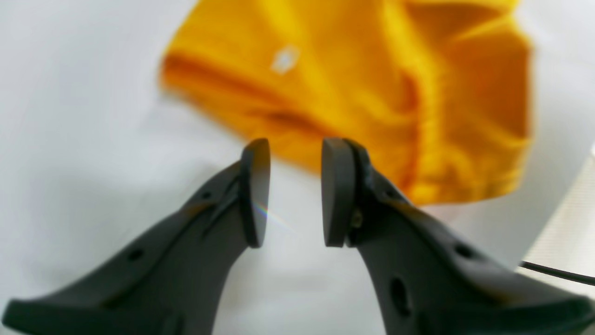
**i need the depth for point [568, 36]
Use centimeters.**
20.9 cm

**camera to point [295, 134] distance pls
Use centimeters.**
19.7 cm

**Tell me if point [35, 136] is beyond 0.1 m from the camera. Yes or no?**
Yes

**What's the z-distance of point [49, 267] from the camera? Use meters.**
0.195 m

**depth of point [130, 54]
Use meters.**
0.202 m

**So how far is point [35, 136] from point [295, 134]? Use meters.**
0.212 m

